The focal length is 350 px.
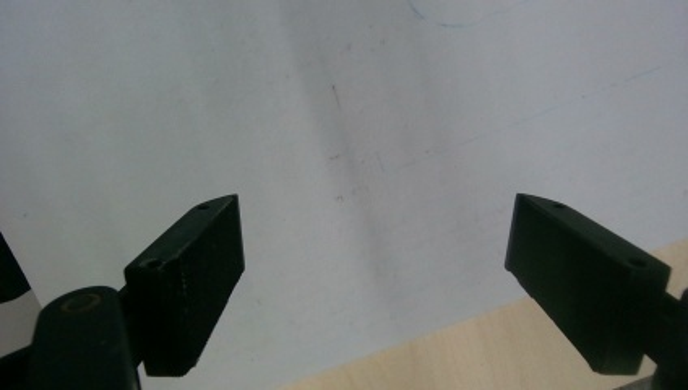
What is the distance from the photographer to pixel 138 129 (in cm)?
22.1

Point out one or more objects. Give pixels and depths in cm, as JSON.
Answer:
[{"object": "sheet", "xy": [341, 104], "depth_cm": 22.6}]

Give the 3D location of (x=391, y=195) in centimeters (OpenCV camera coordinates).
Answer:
(3.3, 0.0, 23.6)

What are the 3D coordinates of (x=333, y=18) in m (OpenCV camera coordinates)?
(-0.006, -0.110, 0.218)

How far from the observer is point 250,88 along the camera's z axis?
221 millimetres

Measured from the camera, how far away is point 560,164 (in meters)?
0.240

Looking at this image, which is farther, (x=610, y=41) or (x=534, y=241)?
(x=610, y=41)

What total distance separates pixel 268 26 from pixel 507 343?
0.286 m

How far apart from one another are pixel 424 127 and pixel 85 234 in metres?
0.233

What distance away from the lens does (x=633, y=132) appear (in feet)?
0.785

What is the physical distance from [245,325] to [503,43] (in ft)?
0.837

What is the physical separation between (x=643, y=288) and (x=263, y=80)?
0.683 ft

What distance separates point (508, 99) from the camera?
231 mm

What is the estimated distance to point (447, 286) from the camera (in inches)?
9.75

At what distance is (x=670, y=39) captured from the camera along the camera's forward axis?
0.231m

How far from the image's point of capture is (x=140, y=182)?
22.6cm

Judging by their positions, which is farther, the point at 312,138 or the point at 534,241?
the point at 312,138

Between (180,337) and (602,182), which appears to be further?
(602,182)
